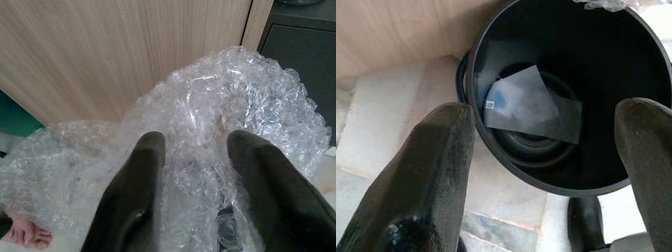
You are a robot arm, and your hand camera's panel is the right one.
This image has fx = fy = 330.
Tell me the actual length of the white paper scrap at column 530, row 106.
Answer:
7.9 inches
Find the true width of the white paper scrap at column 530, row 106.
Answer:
5.1 inches
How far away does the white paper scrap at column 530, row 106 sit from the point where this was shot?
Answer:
27.1 inches
